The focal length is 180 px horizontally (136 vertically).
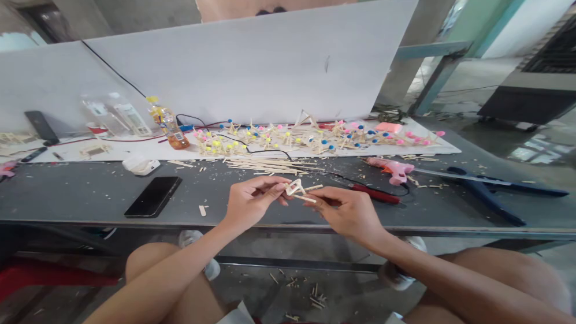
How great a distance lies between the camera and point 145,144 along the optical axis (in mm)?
698

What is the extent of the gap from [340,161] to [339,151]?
0.184 ft

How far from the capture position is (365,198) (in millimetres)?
260

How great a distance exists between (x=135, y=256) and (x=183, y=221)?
11.4 cm

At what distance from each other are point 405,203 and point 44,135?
5.044 feet

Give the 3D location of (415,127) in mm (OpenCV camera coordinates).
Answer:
(448, -158, 760)

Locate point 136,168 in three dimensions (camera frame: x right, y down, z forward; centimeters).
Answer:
(-46.6, 2.4, 50.5)

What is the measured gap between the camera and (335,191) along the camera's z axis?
0.878 feet

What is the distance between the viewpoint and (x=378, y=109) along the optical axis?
909 mm

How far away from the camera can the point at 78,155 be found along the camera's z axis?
2.066 ft

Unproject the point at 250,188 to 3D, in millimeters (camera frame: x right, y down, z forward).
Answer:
(-59, 53, 272)

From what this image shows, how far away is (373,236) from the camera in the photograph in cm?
24.3

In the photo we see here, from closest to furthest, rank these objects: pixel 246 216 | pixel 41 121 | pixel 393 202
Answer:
1. pixel 246 216
2. pixel 393 202
3. pixel 41 121

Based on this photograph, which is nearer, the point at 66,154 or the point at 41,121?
the point at 66,154

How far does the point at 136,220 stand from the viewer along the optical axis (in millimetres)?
365

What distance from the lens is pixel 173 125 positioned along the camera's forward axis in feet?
1.961

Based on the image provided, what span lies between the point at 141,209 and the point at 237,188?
312 millimetres

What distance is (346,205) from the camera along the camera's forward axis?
252 mm

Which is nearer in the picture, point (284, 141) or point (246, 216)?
point (246, 216)

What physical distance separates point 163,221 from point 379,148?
654mm

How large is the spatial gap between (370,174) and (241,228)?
1.278 ft

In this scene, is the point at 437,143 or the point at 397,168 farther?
the point at 437,143

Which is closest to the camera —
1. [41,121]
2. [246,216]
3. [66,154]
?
[246,216]
